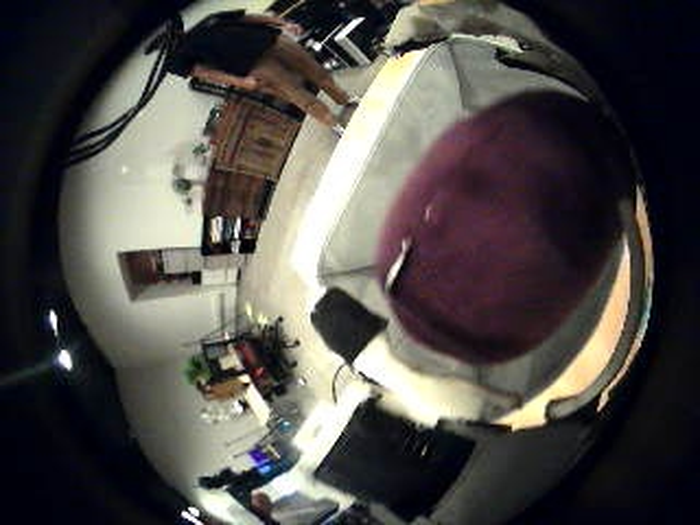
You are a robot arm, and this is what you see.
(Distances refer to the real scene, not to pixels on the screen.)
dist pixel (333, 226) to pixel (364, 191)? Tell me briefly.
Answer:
Somewhere around 0.05 metres.
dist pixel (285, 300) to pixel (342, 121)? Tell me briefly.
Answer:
Somewhere around 2.03 metres.
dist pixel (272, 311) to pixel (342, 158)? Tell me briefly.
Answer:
Somewhere around 2.35 metres.
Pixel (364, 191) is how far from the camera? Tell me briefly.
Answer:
Roughly 0.16 metres.
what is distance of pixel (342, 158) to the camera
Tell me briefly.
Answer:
Somewhere near 0.33 metres.
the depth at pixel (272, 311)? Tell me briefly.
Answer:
About 2.17 metres from the camera.
